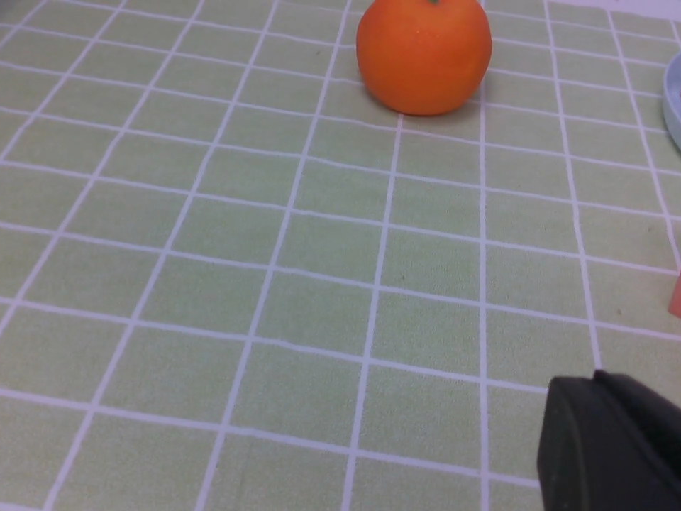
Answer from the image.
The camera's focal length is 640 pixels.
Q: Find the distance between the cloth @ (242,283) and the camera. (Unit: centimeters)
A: 28.0 cm.
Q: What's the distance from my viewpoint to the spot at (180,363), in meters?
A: 0.251 m.
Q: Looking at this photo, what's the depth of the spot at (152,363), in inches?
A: 9.9 in.
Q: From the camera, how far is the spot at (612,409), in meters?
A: 0.101 m.
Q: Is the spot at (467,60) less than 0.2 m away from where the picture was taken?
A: No.
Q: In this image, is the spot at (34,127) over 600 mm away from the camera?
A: No.
